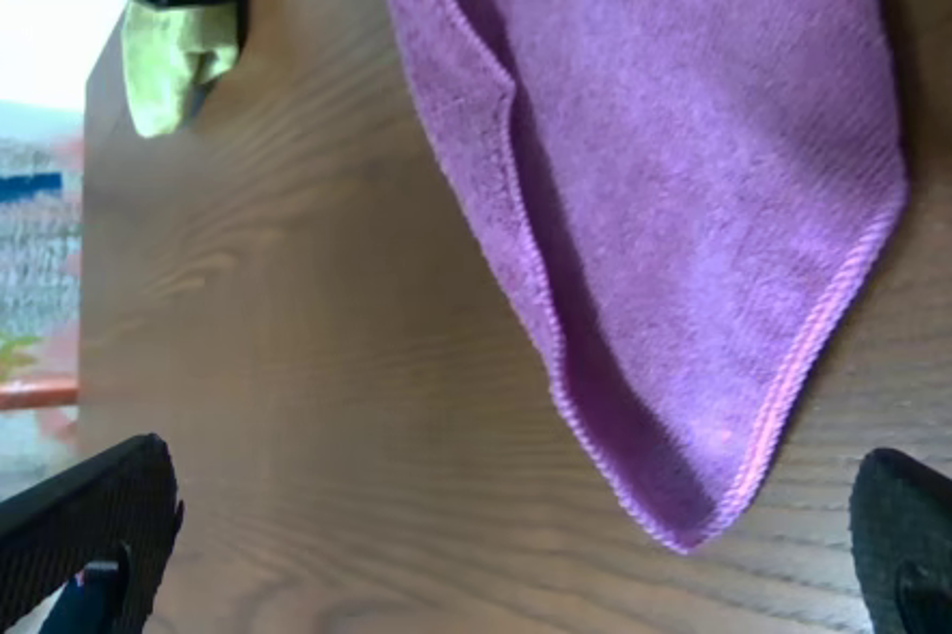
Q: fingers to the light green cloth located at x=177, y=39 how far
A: 45.0 centimeters in a straight line.
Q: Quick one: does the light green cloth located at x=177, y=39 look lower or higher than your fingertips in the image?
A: In the image, the light green cloth located at x=177, y=39 appears higher than the fingertips.
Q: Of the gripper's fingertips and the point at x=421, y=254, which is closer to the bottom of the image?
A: The gripper's fingertips are closer to the bottom edge than the point at x=421, y=254.
